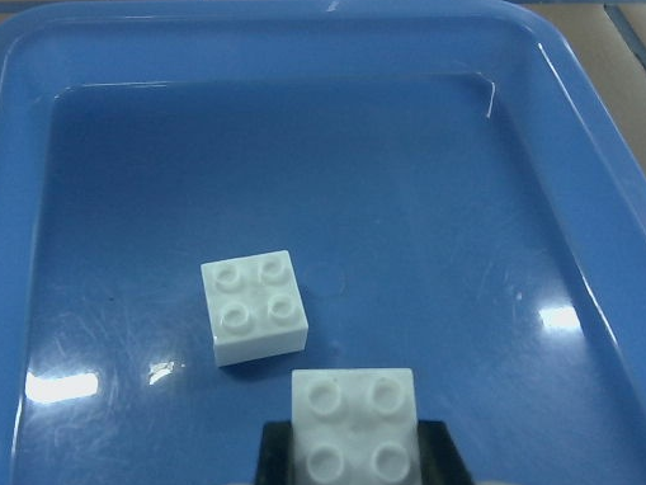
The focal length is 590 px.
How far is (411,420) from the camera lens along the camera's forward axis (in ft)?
0.480

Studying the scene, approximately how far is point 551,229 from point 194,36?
0.182m

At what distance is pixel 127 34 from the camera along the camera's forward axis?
263 mm

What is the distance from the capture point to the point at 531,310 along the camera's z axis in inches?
9.14

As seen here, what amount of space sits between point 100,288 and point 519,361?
0.159 m

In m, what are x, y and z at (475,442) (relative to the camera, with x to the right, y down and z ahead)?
(0.052, 0.068, 0.202)

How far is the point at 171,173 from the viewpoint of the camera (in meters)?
0.253

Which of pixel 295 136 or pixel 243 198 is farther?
pixel 295 136

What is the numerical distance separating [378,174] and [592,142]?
9.0cm

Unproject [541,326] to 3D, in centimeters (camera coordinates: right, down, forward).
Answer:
(8.5, 3.3, 22.9)

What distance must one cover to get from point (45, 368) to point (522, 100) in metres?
0.241

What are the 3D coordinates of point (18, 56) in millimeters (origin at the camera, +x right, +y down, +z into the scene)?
(-131, -80, 250)

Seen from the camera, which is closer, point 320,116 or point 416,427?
point 416,427

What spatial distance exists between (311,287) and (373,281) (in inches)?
0.98

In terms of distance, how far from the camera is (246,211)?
0.246 meters

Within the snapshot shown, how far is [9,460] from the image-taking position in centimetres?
18.4

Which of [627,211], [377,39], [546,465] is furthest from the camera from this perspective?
[377,39]

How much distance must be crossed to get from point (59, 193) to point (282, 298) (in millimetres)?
112

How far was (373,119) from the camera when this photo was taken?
28.2cm

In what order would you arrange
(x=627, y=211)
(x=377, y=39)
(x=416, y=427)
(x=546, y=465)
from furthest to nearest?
(x=377, y=39) > (x=627, y=211) > (x=546, y=465) > (x=416, y=427)

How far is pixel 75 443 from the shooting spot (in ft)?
0.619

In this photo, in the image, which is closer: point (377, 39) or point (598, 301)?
point (598, 301)

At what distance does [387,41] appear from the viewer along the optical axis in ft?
0.944
